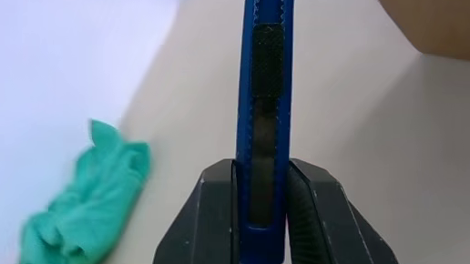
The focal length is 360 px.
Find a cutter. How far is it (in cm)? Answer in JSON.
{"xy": [265, 83], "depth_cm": 8.9}
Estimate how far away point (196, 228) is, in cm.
6.6
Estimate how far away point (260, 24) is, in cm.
9.1
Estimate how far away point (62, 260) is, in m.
0.393
